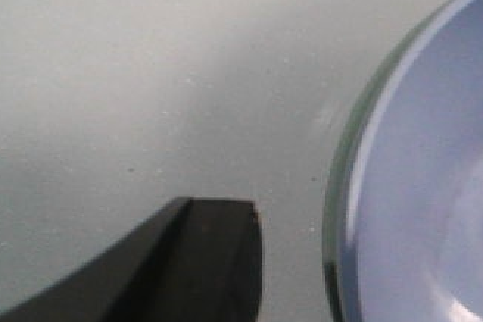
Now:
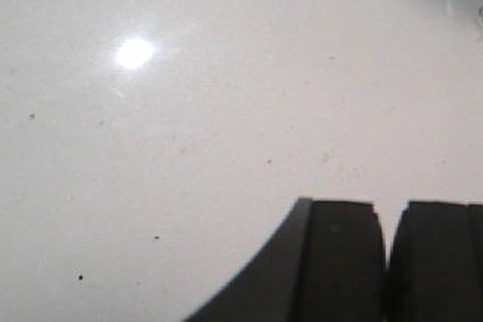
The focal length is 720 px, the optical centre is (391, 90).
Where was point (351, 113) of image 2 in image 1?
out of view
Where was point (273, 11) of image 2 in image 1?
out of view
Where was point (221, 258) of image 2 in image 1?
out of view
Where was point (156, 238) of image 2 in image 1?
out of view
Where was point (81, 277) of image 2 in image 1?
out of view
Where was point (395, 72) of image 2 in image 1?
out of view
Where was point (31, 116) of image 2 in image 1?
out of view
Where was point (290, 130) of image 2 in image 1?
out of view
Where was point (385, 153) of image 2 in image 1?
out of view
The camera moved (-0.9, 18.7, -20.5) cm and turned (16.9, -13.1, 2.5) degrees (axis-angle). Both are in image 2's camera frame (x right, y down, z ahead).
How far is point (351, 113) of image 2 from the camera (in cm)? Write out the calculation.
Match in image 1: out of view, so can't triangulate
Depth by eye ≈ 36.1 cm
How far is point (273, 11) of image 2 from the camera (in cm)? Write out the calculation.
Match in image 1: out of view, so can't triangulate
Depth by eye ≈ 38.2 cm
